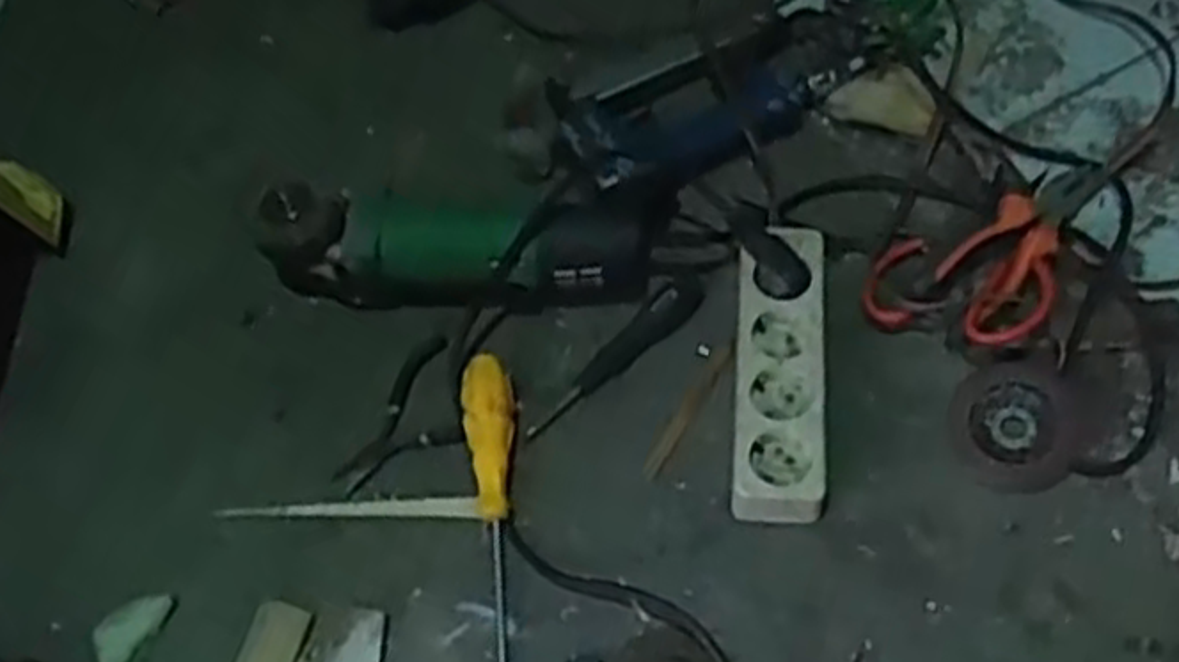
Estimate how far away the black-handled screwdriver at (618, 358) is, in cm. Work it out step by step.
Edge pixels: (694, 275), (528, 441)
Real span across the line of sight ≈ 15.4 cm
Apparent span = √((694 - 528)² + (441 - 275)²) = 235 px
Focal length ≈ 1210 px
Depth = focal length × real span / apparent span = 1210 × 15.4 / 235 = 79.3 cm
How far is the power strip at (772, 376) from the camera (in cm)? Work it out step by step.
Edge pixels: (778, 226), (778, 523)
Real span across the line of sight ≈ 19.1 cm
Apparent span = 523 - 226 = 297 px
Depth = focal length × real span / apparent span = 1210 × 19.1 / 297 = 77.8 cm
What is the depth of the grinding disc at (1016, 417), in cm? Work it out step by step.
Edge pixels: (1015, 360), (1015, 493)
Real span across the line of sight ≈ 8.6 cm
Apparent span = 493 - 360 = 133 px
Depth = focal length × real span / apparent span = 1210 × 8.6 / 133 = 78.2 cm
